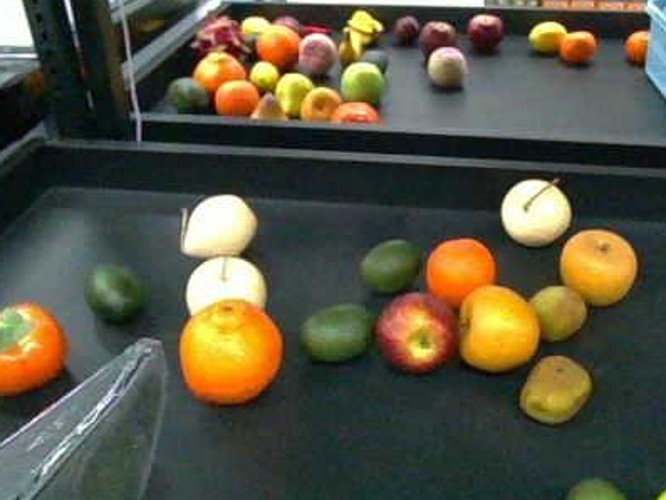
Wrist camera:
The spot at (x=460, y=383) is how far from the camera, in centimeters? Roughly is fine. Looks like 67 cm.
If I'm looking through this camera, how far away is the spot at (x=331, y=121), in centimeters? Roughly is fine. It's roughly 112 cm from the lens.
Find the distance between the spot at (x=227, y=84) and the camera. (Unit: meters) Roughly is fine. Around 1.32 m.
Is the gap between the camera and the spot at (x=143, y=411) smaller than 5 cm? No.
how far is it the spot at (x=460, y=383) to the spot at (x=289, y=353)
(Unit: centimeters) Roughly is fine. Around 18 cm, point to point.
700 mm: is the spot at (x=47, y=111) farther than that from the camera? Yes.
